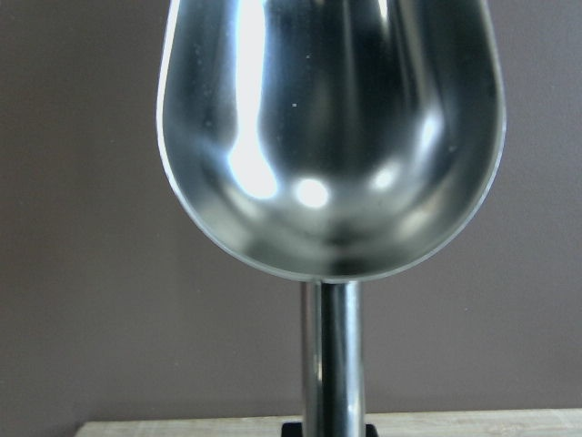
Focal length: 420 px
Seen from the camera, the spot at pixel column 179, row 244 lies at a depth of 9.2 in.
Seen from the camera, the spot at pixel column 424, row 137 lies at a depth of 5.3 in.
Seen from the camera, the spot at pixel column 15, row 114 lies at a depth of 8.6 in.
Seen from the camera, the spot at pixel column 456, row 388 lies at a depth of 10.1 in.
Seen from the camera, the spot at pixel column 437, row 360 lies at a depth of 10.0 in.
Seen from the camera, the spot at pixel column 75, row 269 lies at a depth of 9.3 in.
